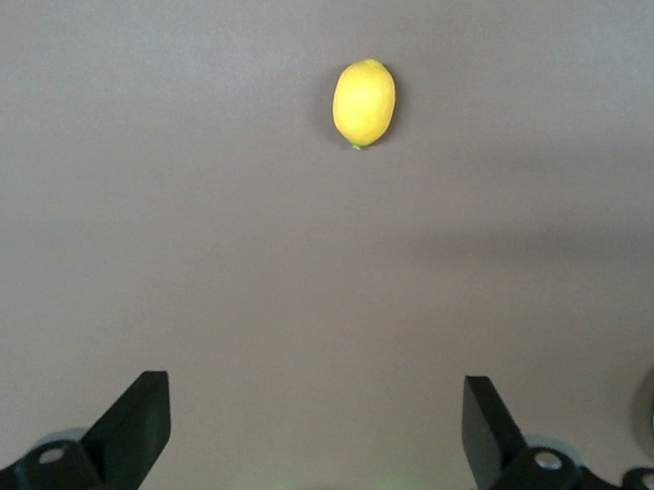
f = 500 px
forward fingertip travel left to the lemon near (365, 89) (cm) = 34.2
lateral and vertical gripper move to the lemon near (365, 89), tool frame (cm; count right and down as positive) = (2.7, -15.3)
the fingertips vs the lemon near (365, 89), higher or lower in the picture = lower
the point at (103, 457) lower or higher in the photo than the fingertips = lower
